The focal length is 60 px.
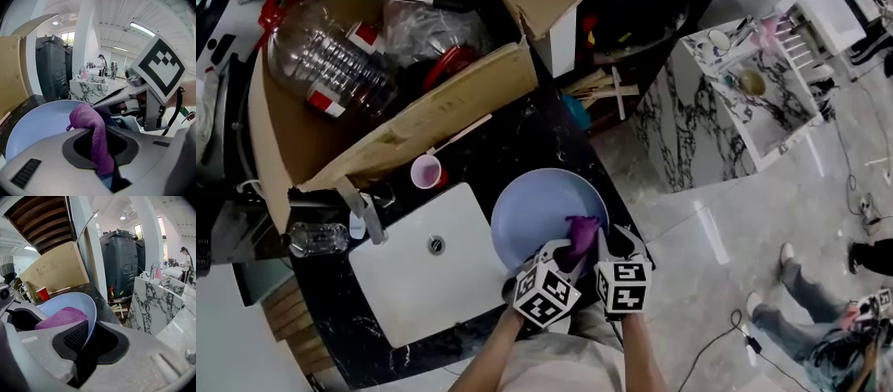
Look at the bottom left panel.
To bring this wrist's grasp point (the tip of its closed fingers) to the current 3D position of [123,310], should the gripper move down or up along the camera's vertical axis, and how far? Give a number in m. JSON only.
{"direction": "down", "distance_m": 0.198}

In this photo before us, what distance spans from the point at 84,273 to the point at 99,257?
0.31 meters

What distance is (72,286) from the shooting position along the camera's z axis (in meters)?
0.41

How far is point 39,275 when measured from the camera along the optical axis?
0.886 feet

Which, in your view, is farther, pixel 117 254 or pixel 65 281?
pixel 117 254

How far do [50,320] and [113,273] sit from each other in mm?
821

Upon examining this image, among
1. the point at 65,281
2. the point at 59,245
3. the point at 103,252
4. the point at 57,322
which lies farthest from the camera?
the point at 103,252

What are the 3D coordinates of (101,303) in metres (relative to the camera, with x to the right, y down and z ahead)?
(0.012, 0.035, 0.208)

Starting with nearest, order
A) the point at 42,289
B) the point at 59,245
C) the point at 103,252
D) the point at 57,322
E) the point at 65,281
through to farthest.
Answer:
the point at 57,322 → the point at 59,245 → the point at 42,289 → the point at 65,281 → the point at 103,252

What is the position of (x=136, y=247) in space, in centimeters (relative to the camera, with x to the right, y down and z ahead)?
(60.4, -70.6, 65.9)

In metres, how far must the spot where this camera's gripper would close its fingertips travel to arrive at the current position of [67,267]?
0.35

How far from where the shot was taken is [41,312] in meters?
0.09

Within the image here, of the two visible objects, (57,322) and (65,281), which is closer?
(57,322)

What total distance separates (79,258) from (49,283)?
0.28 meters

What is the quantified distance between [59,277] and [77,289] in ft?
0.48

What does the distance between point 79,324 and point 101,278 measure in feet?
2.05

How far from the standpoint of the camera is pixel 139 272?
0.89m

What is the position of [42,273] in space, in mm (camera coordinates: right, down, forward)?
(-359, -136, 274)

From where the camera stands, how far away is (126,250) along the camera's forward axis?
0.61 meters

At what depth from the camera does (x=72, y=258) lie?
0.29 meters

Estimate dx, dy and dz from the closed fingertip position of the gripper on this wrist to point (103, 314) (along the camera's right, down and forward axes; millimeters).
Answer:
(35, 9, 60)

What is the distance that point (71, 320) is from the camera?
87 mm

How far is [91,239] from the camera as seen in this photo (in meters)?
0.44

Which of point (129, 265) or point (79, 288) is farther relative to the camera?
point (129, 265)

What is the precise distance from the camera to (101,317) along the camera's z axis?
0.512 ft

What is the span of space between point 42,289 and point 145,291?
781mm

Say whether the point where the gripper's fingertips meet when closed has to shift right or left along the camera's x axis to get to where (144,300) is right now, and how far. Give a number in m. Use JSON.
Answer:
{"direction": "right", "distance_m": 0.461}
